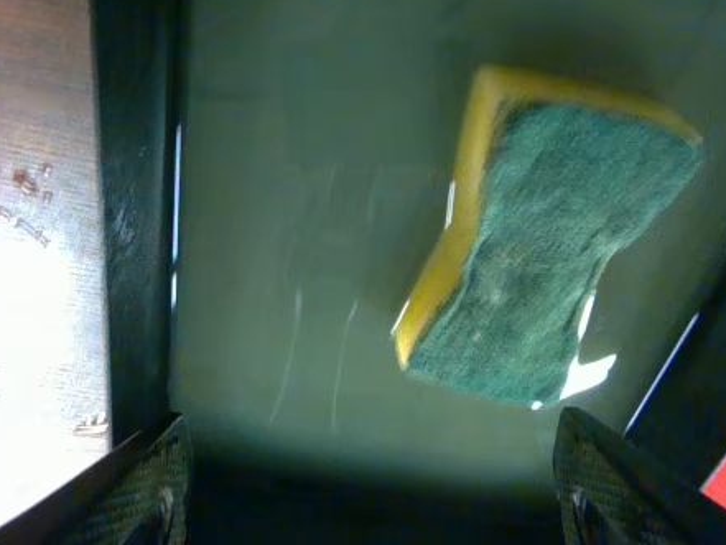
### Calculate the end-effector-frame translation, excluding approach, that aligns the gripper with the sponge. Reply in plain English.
Pointing the fingers straight at the sponge calls for a shift of 0.051 m right and 0.035 m up.

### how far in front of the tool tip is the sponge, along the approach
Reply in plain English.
The axial distance from the jaws to the sponge is 0.058 m.

